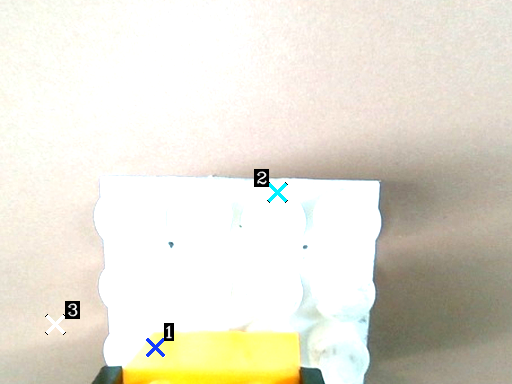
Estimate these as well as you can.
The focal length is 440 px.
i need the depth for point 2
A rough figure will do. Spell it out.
Nineteen centimetres.
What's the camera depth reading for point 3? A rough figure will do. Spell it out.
Twenty-two centimetres.
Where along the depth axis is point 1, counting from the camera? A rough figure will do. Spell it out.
Sixteen centimetres.
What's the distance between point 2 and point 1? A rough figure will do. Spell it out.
Eight centimetres.
